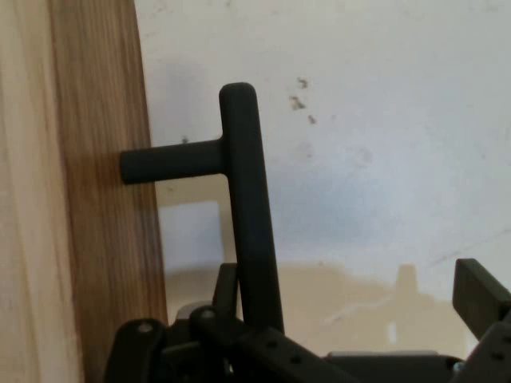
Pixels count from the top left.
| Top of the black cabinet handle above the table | 80 mm. |
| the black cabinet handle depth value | 173 mm. |
